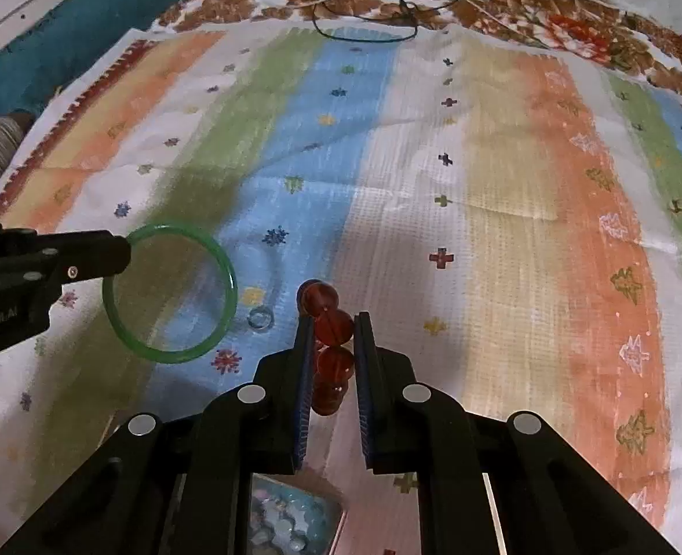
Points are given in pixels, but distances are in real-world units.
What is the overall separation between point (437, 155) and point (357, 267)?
152 millimetres

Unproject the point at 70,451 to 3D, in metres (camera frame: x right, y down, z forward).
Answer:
(-0.216, 0.148, 0.201)

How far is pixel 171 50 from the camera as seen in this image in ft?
1.78

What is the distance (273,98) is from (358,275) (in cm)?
28.2

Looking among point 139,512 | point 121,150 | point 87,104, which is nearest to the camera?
point 139,512

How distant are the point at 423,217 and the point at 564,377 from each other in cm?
18.0

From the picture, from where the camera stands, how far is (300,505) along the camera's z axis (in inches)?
7.58

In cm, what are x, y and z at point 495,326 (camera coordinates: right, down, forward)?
(11.5, 3.8, 25.0)

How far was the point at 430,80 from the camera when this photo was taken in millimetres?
415

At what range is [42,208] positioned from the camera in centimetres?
34.7

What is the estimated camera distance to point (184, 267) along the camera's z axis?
294 mm

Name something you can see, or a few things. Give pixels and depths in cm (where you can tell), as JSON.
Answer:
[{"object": "teal pillow", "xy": [63, 43], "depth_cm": 46.4}, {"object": "small clear ring", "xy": [260, 319]}, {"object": "red bead bracelet", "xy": [329, 321]}]

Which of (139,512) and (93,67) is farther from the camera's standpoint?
(93,67)

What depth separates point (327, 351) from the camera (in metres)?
0.13

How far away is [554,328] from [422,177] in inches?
7.24

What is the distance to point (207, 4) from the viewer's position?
62.2 centimetres

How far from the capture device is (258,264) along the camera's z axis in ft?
0.96

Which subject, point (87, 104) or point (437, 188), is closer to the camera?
point (437, 188)
